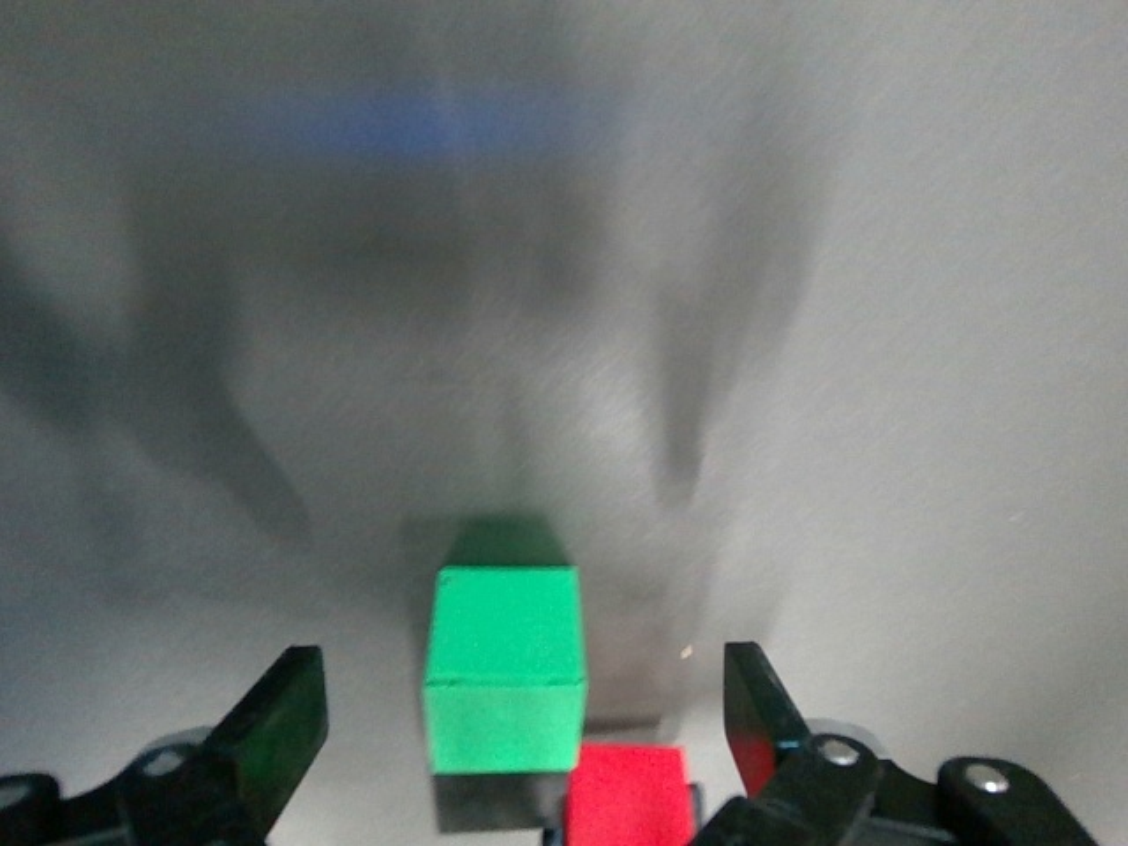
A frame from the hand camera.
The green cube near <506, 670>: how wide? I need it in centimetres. 3.4 cm
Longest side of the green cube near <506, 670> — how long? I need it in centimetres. 4.7 cm
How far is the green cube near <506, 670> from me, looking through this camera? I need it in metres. 0.146 m
